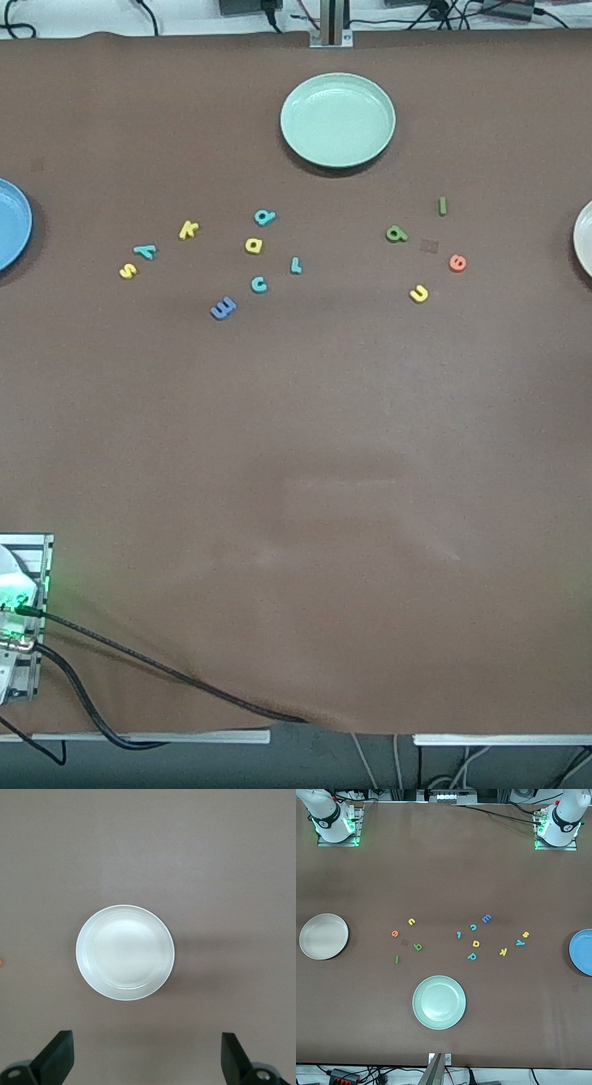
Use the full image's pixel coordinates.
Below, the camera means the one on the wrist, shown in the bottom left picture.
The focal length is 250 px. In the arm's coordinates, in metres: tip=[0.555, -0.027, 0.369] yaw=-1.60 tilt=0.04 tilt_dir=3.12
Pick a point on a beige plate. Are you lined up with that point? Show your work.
Beige plate: pixel (125, 952)
Spot straight below the gripper: (159, 946)
Gap right in the image ~ -0.071 m
Gap up in the image ~ -0.011 m
Image right, in the arm's axes = (cos(yaw), sin(yaw)) = (cos(-1.60), sin(-1.60)) = (-0.029, -1.000)
Image up, in the arm's axes = (-sin(yaw), cos(yaw)) = (1.000, -0.029)
Move = gap right * image right + gap up * image up = -0.071 * (-0.029, -1.000) + (-0.011) * (1.000, -0.029) = (-0.009, 0.071) m
New position = tip + move = (0.555, -0.027) + (-0.009, 0.071) = (0.546, 0.044) m
Distance to move = sqrt((-0.009)**2 + 0.071**2) = 0.072 m
Lined up (within 0.02 m)? 0.072 >= 0.02, so no
